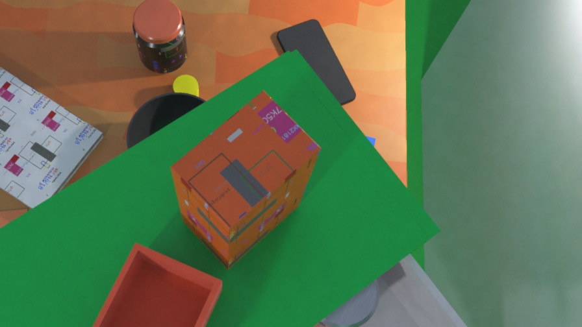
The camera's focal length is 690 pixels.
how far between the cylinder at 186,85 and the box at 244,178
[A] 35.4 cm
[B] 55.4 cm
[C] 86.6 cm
B
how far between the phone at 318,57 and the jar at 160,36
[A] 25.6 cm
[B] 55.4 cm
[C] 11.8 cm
A
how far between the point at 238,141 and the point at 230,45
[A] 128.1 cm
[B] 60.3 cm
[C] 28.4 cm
B
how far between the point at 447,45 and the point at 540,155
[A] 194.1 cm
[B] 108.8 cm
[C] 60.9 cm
C
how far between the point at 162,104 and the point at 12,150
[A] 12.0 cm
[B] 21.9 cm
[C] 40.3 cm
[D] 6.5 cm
B
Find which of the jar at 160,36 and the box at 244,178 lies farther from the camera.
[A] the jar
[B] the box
A
